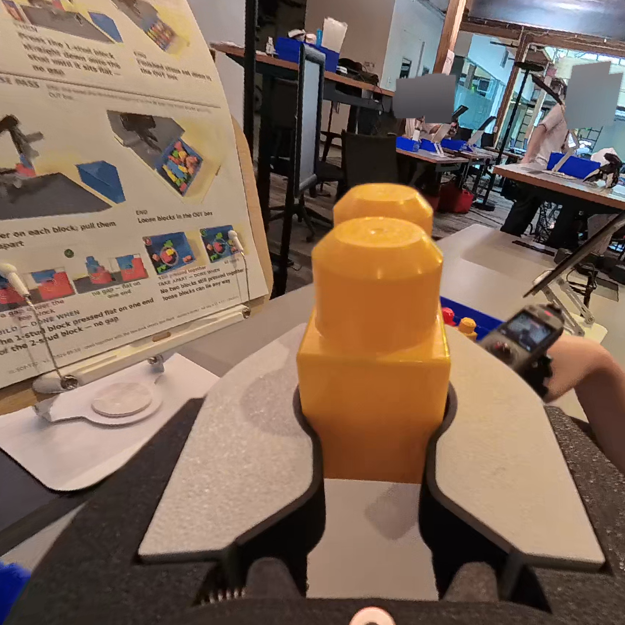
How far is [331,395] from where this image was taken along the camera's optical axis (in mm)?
84

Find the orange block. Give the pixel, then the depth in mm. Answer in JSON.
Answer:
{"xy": [372, 385], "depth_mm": 81}

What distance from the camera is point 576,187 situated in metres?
1.70

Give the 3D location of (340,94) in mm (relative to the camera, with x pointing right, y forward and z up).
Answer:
(213, 2574, 1291)

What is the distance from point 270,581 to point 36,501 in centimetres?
44.6

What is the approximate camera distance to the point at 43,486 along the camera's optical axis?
41.7cm

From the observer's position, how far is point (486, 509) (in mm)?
62

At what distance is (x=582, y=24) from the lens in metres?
4.89

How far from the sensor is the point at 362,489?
439mm

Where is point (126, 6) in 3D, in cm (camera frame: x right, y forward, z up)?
(-15.7, 42.4, 26.8)

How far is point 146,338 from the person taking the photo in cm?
41.1

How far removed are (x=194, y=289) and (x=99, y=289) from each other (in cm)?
9.3

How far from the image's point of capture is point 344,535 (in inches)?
15.21
